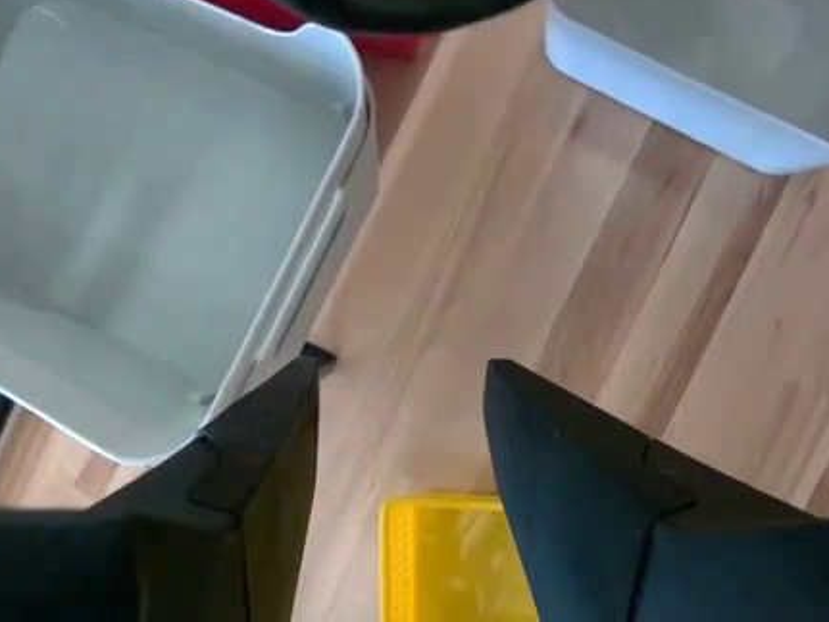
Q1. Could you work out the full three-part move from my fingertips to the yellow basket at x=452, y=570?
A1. right: 0.050 metres; down: 0.254 metres; forward: 0.213 metres

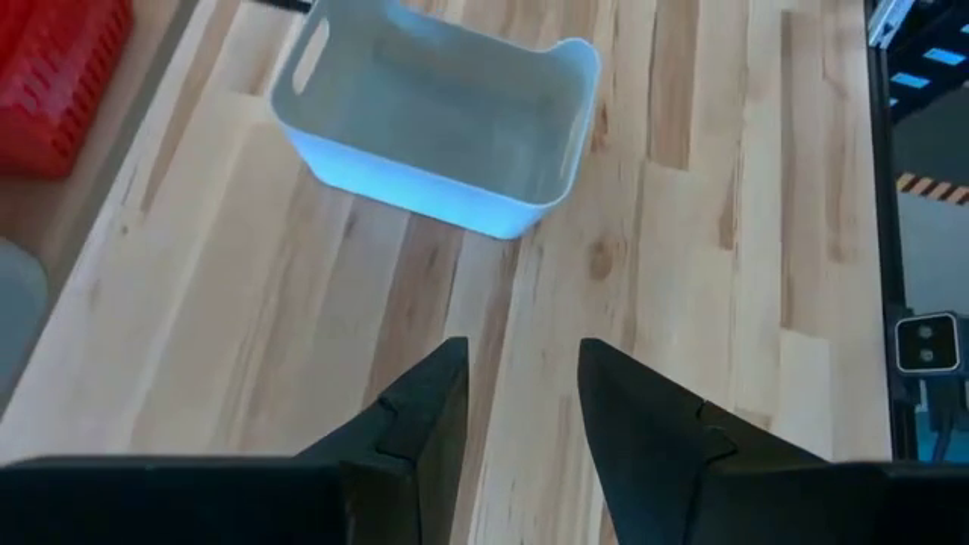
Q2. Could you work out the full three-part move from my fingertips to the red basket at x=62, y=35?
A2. left: 0.166 metres; up: 0.078 metres; forward: 0.100 metres

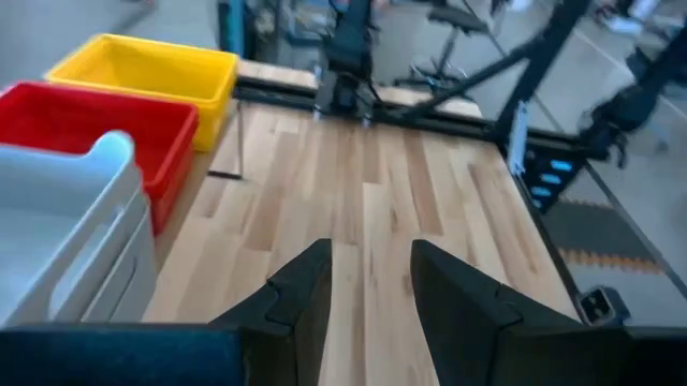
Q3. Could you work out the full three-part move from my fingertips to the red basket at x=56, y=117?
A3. left: 0.289 metres; up: 0.014 metres; forward: 0.237 metres

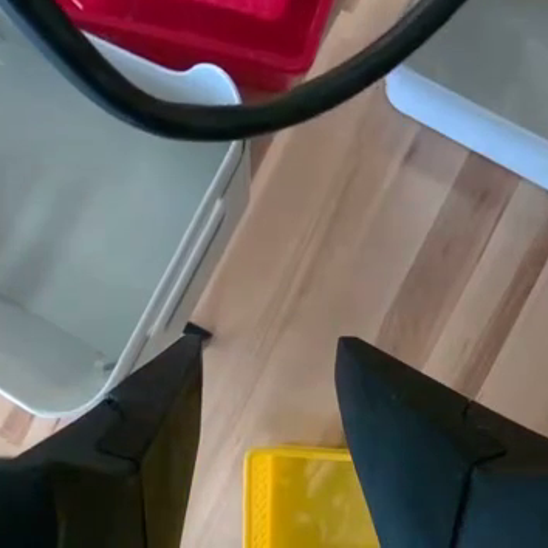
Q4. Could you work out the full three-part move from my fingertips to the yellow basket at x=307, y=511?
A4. right: 0.048 metres; down: 0.257 metres; forward: 0.212 metres

